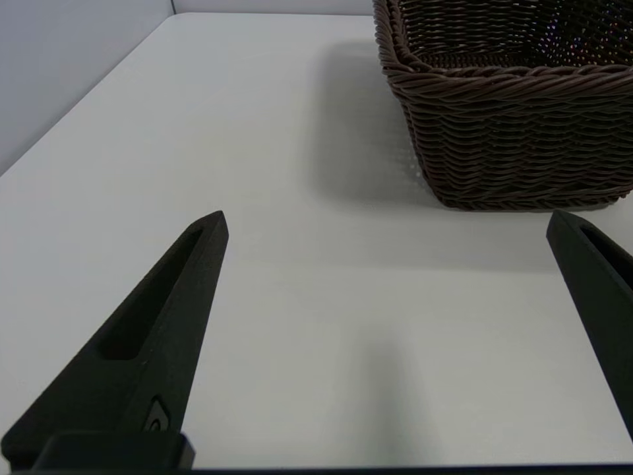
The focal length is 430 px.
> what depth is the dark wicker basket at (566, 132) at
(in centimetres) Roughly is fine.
around 21 cm
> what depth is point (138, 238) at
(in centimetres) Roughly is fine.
around 28 cm
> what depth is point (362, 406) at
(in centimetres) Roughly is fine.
around 18 cm
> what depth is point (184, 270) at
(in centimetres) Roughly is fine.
around 10 cm
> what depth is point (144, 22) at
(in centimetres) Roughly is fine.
around 54 cm
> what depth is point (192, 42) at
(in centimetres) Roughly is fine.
around 53 cm
